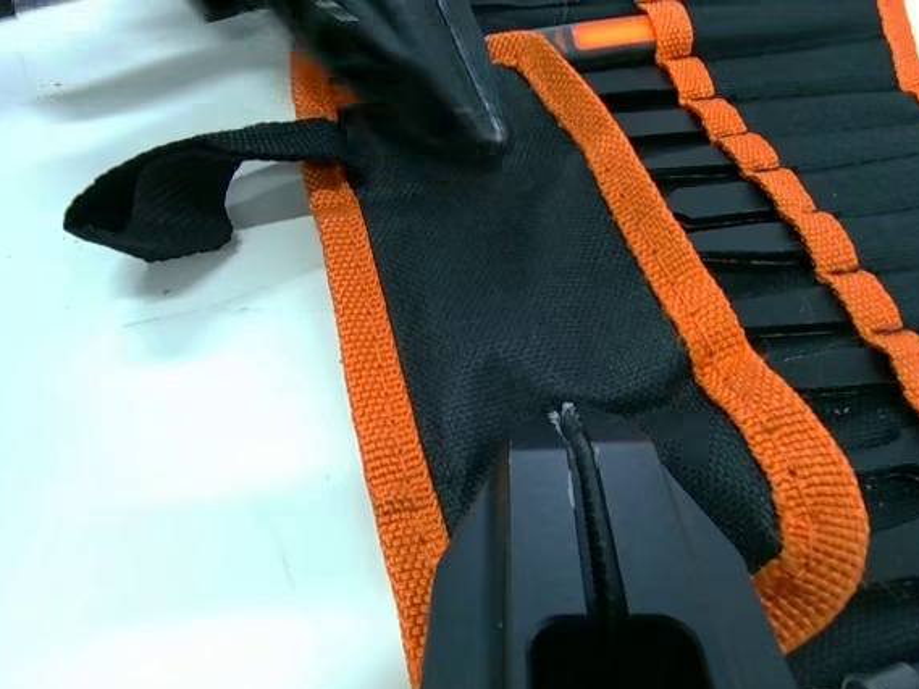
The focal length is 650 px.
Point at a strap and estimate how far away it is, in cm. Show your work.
Location: (155, 208)
Edges: (193, 137), (220, 245)
Size in the image = √((220 − 193)² + (245 − 137)²) = 111 px
Real size ≈ 2.0 cm
Distance = focal length × real size ÷ size in the image = 650 × 2.0 ÷ 111 = 11.7 cm
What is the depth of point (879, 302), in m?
0.117
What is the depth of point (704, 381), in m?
0.106
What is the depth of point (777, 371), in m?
0.109
